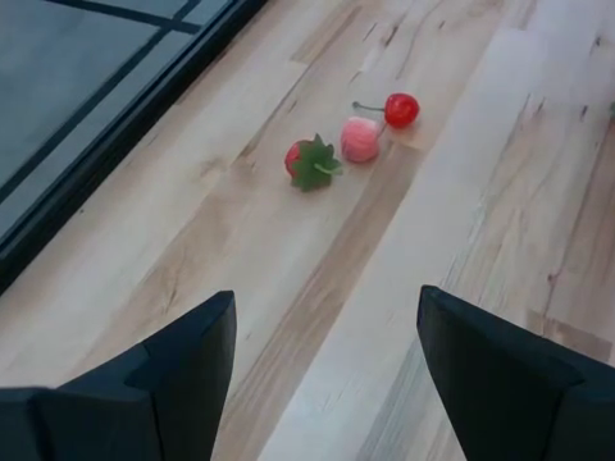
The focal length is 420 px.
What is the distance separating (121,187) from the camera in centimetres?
32.9

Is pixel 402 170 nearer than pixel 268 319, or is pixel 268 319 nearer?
pixel 268 319

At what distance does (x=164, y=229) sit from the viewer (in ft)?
0.985

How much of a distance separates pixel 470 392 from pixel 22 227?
1.092ft

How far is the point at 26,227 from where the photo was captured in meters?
0.300

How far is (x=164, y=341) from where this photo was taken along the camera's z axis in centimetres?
7.4

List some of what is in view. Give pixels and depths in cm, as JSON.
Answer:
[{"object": "strawberry", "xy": [311, 161], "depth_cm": 27.9}, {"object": "cherry", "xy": [400, 109], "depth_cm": 30.1}]

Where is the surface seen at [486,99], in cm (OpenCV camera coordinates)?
(13.3, -9.8, 31.6)

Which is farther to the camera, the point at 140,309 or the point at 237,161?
the point at 237,161

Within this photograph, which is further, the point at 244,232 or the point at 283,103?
the point at 283,103

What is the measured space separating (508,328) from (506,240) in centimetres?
19.3

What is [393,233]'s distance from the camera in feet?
0.884

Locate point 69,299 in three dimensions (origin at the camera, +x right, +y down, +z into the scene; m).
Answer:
(-0.167, 0.048, 0.281)

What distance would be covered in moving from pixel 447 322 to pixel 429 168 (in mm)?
218

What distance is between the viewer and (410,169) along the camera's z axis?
293 mm

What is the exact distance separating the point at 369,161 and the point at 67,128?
1.852 m

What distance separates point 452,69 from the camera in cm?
33.8

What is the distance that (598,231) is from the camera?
0.250 m
